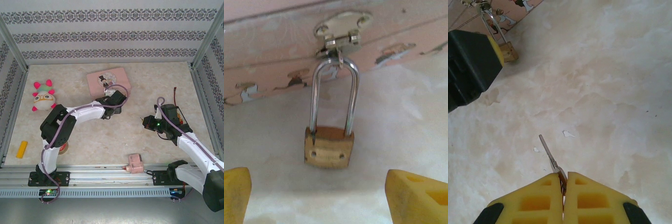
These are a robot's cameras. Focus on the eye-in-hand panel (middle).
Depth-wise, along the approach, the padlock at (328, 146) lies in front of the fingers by 2.6 centimeters.
